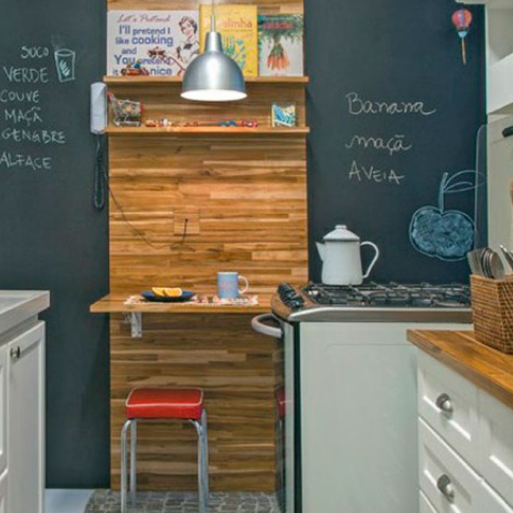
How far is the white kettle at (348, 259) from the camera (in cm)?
259.6
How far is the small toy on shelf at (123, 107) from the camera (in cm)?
296.3
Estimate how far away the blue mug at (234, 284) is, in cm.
273.8
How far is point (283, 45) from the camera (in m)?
3.010
